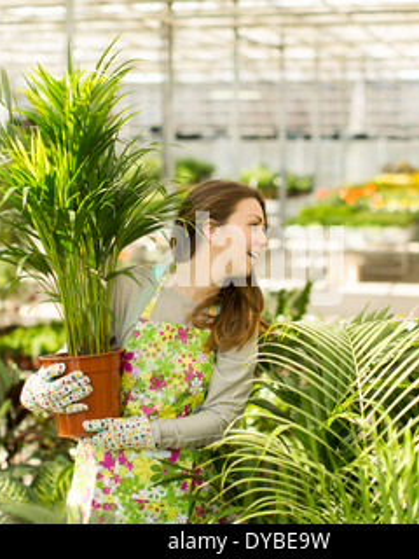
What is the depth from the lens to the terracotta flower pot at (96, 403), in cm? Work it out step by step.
Opposite edges: (79, 356), (79, 438)
Actual span across the line of sight ≈ 16.3 cm
Apparent span = 438 - 356 = 82 px
Focal length ≈ 910 px
Depth = focal length * actual span / apparent span = 910 * 16.3 / 82 = 180.9 cm
